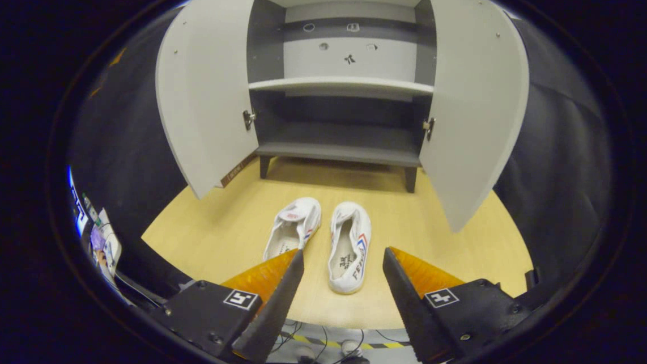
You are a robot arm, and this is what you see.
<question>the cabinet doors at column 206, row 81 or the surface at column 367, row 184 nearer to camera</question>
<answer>the cabinet doors at column 206, row 81</answer>
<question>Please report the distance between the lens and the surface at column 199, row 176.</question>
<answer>0.301 meters</answer>
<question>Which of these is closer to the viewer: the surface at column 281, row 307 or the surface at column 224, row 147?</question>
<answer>the surface at column 281, row 307</answer>
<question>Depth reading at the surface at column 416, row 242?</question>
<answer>0.339 meters</answer>
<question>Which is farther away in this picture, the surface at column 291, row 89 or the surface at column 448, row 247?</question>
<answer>the surface at column 291, row 89</answer>
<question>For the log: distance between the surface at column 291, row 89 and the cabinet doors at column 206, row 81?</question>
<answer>0.343 meters</answer>
